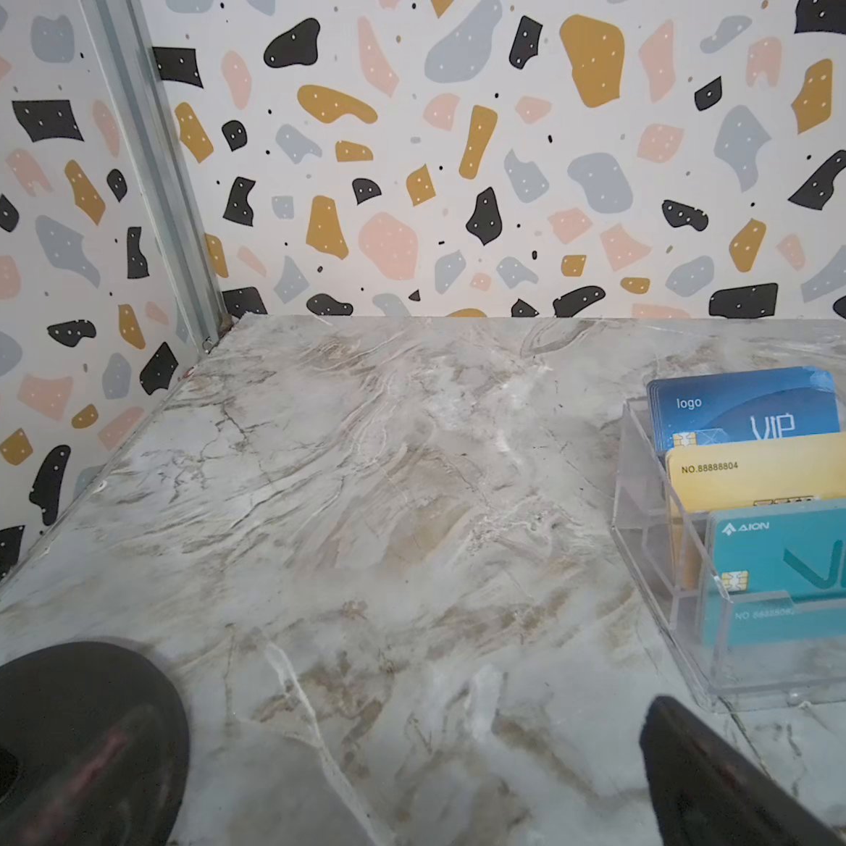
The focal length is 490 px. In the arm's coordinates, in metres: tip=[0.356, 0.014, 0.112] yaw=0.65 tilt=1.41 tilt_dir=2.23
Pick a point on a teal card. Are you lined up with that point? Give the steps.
Teal card: pixel (818, 550)
Going straight down, the gripper lands: below the picture
Gap right in the picture ≈ 0.164 m
Gap up in the picture ≈ 0.088 m
Picture right, in the arm's axes = (cos(yaw), sin(yaw)) = (cos(0.65), sin(0.65)) = (0.796, 0.605)
Picture up, in the arm's axes = (-sin(yaw), cos(yaw)) = (-0.605, 0.796)
Move = gap right * picture right + gap up * picture up = 0.164 * (0.796, 0.605) + 0.088 * (-0.605, 0.796) = (0.077, 0.169) m
New position = tip + move = (0.356, 0.014) + (0.077, 0.169) = (0.433, 0.183) m
Length of the move = sqrt(0.077^2 + 0.169^2) = 0.186 m
Lined up (within 0.02 m)? 0.186 >= 0.02, so no
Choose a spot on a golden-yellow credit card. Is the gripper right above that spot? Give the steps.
Golden-yellow credit card: pixel (813, 466)
Going straight down, the gripper lands: below the picture
Gap right in the picture ≈ 0.180 m
Gap up in the picture ≈ 0.122 m
Picture right, in the arm's axes = (cos(yaw), sin(yaw)) = (cos(0.65), sin(0.65)) = (0.796, 0.605)
Picture up, in the arm's axes = (-sin(yaw), cos(yaw)) = (-0.605, 0.796)
Move = gap right * picture right + gap up * picture up = 0.180 * (0.796, 0.605) + 0.122 * (-0.605, 0.796) = (0.069, 0.206) m
New position = tip + move = (0.356, 0.014) + (0.069, 0.206) = (0.425, 0.220) m
Length of the move = sqrt(0.069^2 + 0.206^2) = 0.217 m
Lined up (within 0.02 m)? 0.217 >= 0.02, so no
